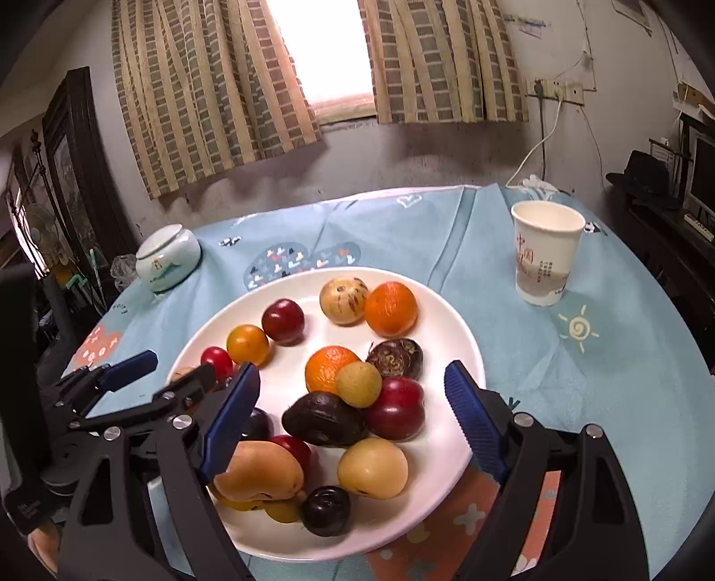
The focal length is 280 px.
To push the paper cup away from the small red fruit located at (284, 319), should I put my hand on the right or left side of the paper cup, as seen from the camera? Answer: left
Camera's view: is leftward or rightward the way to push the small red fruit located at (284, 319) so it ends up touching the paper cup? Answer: rightward
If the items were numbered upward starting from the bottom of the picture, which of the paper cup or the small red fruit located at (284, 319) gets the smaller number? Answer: the small red fruit
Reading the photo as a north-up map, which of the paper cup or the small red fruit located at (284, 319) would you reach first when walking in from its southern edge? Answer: the small red fruit
